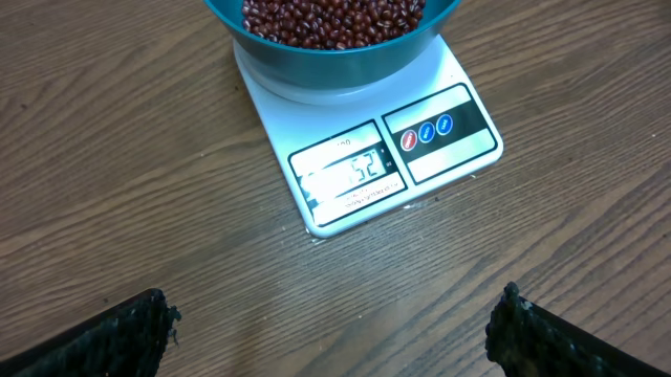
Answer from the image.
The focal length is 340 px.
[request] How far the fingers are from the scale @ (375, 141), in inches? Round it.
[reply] 6
